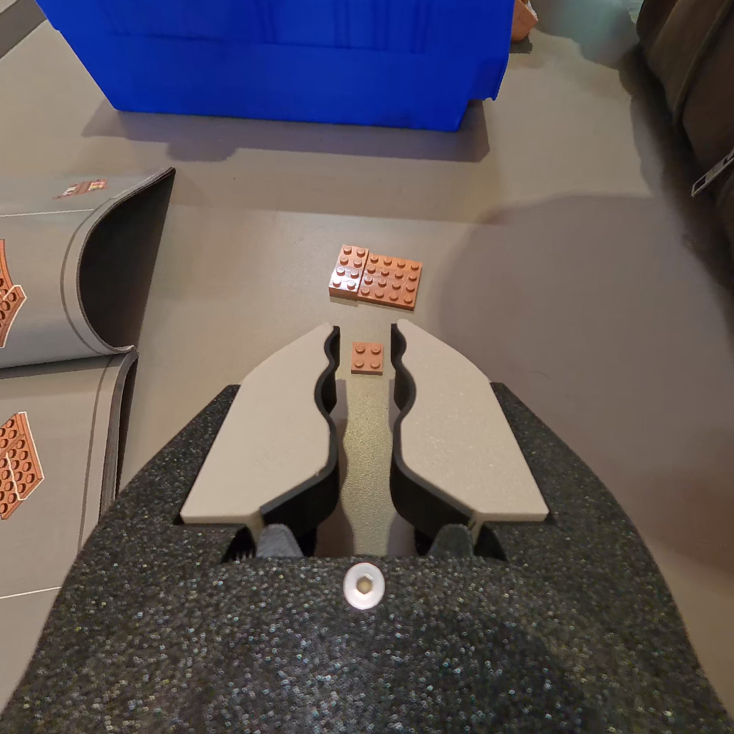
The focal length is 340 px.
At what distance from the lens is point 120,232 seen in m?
0.208

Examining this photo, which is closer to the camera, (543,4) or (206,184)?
(206,184)

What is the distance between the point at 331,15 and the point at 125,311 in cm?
20.5

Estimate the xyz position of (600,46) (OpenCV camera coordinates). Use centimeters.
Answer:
(22.4, -30.8, 31.5)

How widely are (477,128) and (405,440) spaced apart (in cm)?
28.1

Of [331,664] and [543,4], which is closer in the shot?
[331,664]

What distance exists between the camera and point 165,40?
0.209m

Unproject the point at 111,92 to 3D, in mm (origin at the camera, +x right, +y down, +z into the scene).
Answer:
(-188, -203, 245)

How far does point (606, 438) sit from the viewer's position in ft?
0.537

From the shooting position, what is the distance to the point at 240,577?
0.052m

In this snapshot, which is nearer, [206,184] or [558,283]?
[558,283]

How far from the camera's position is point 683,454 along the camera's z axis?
0.529ft

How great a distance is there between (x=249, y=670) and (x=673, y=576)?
6.88 inches

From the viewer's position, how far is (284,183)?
0.230m

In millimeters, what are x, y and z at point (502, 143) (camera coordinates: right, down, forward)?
(103, -169, 252)

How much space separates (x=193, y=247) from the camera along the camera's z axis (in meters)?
0.206

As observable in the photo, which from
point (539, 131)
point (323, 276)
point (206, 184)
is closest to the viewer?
point (323, 276)

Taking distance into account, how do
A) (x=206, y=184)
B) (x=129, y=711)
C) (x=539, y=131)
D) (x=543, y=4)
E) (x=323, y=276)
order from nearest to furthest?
1. (x=129, y=711)
2. (x=323, y=276)
3. (x=206, y=184)
4. (x=539, y=131)
5. (x=543, y=4)

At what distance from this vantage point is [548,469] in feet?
0.236

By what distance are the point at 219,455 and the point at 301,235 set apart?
16.9 centimetres

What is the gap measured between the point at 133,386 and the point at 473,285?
0.187 m

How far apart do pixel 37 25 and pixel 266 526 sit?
515 mm

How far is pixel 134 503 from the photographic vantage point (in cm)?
6.7
